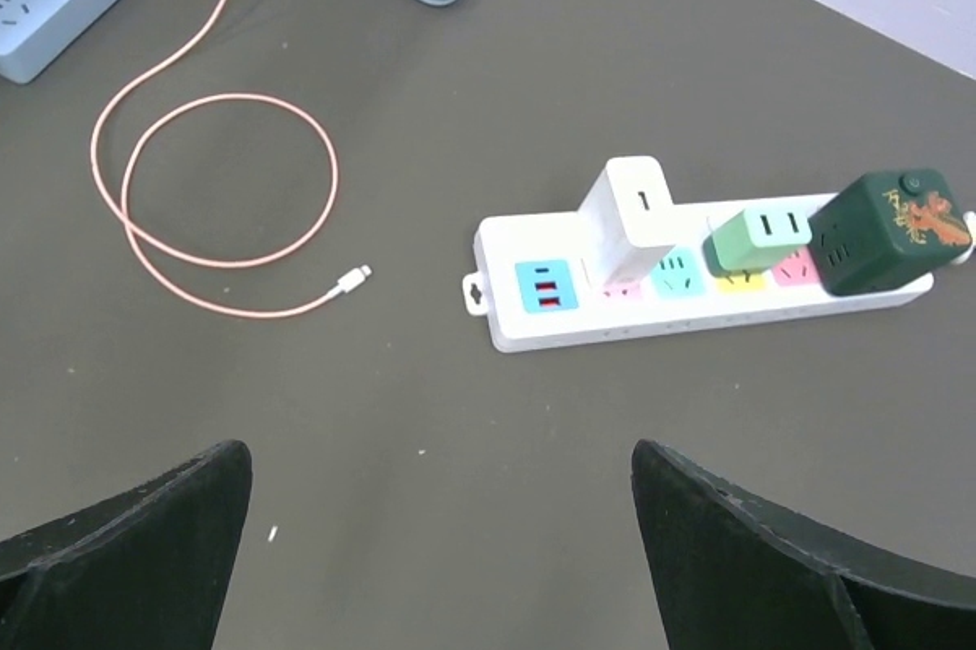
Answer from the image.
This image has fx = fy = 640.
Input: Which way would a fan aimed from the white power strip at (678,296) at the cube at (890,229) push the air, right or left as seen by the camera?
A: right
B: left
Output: A
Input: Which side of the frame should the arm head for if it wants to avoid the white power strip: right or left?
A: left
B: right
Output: A
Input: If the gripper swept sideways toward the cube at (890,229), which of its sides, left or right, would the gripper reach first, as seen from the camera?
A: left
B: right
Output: A
